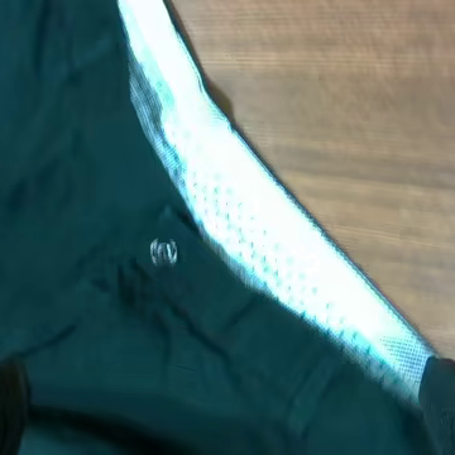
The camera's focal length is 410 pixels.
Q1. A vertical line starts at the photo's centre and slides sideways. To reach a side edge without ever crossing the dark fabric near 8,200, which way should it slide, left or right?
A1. right

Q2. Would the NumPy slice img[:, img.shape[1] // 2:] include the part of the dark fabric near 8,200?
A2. no

